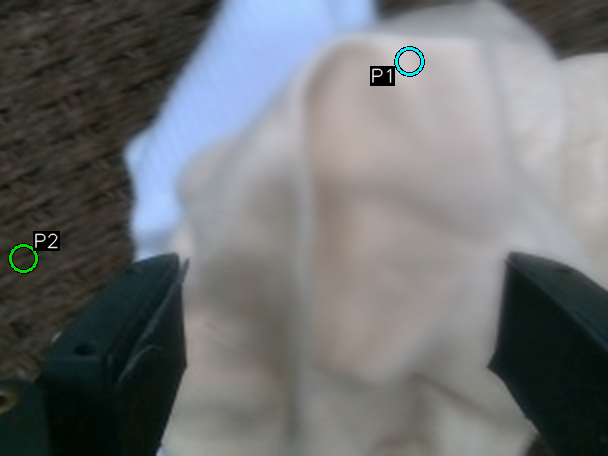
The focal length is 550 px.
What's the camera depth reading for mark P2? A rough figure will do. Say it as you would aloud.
Seventeen centimetres
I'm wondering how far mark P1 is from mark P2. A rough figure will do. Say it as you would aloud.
Thirteen centimetres
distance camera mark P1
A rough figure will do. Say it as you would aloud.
Eleven centimetres
